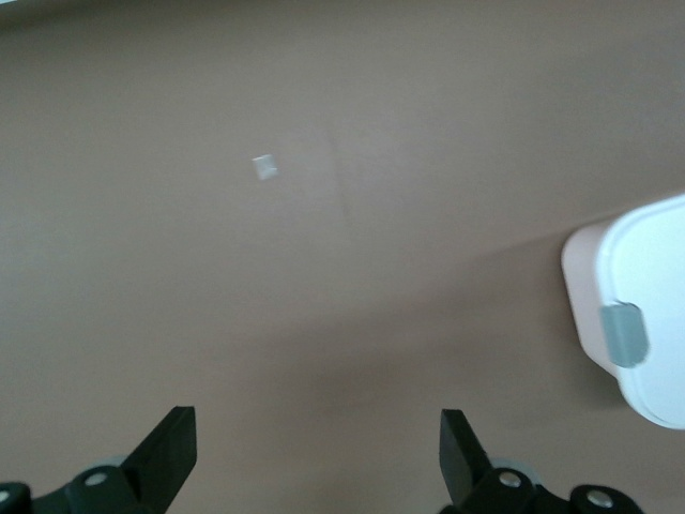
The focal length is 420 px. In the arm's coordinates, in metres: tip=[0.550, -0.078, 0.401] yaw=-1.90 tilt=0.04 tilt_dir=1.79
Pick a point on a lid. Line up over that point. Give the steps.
Lid: at (640, 257)
Spot straight below the gripper: (349, 274)
Error right in the image ≈ 0.295 m
Error up in the image ≈ 0.033 m
Image right, in the arm's axes = (cos(yaw), sin(yaw)) = (cos(-1.90), sin(-1.90)) = (-0.323, -0.946)
Image up, in the arm's axes = (-sin(yaw), cos(yaw)) = (0.946, -0.323)
Move = error right * image right + error up * image up = 0.295 * (-0.323, -0.946) + 0.033 * (0.946, -0.323) = (-0.064, -0.290) m
Target = tip + move = (0.550, -0.078) + (-0.064, -0.290) = (0.486, -0.368) m
Length of the move = sqrt((-0.064)^2 + (-0.290)^2) = 0.297 m
Lined up before the move (within 0.02 m)? 0.297 >= 0.02, so no
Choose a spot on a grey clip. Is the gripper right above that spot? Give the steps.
Grey clip: at (622, 320)
Spot straight below the gripper: (349, 274)
Error right in the image ≈ 0.280 m
Error up in the image ≈ -0.031 m
Image right, in the arm's axes = (cos(yaw), sin(yaw)) = (cos(-1.90), sin(-1.90)) = (-0.323, -0.946)
Image up, in the arm's axes = (-sin(yaw), cos(yaw)) = (0.946, -0.323)
Move = error right * image right + error up * image up = 0.280 * (-0.323, -0.946) + (-0.031) * (0.946, -0.323) = (-0.120, -0.255) m
Target = tip + move = (0.550, -0.078) + (-0.120, -0.255) = (0.430, -0.333) m
Length of the move = sqrt((-0.120)^2 + (-0.255)^2) = 0.282 m
Lined up (within 0.02 m)? 0.282 >= 0.02, so no
